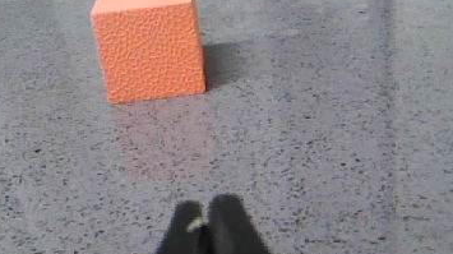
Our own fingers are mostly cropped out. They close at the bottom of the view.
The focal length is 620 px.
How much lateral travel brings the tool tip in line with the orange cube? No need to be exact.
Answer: Left by 4 centimetres
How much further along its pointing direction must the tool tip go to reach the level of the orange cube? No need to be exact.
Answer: 24 centimetres
